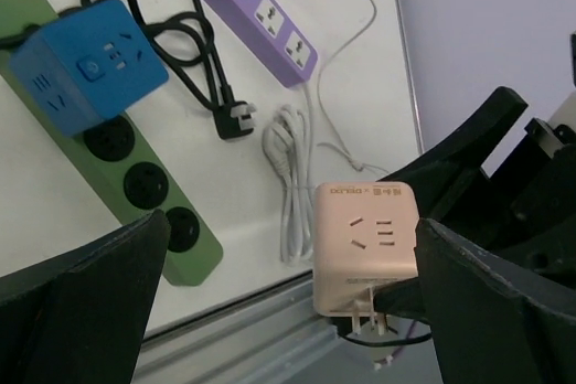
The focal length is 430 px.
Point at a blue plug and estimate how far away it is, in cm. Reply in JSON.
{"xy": [89, 63], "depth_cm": 24.6}
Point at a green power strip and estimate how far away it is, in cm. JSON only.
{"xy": [1, 16], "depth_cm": 27.0}
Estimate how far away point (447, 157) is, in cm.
25.8
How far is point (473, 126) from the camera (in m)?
0.26
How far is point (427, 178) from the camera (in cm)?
26.4
